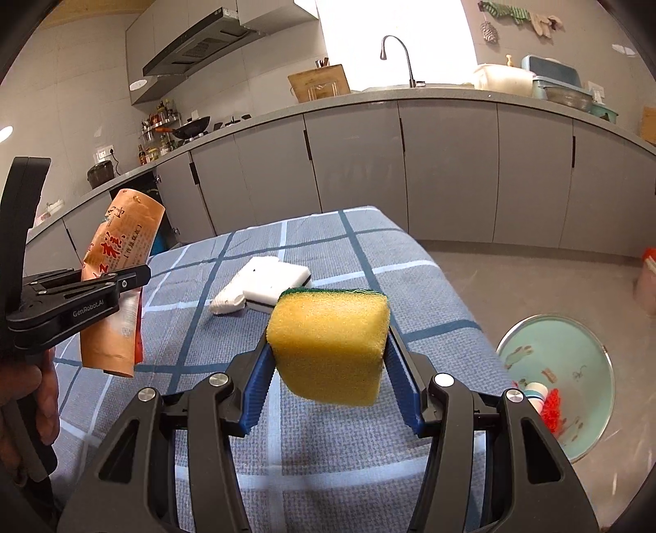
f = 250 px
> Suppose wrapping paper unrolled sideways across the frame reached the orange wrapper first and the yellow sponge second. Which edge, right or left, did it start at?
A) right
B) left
B
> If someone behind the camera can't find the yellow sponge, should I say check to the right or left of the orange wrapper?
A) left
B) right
B
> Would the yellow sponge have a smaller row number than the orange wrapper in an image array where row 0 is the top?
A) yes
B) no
B
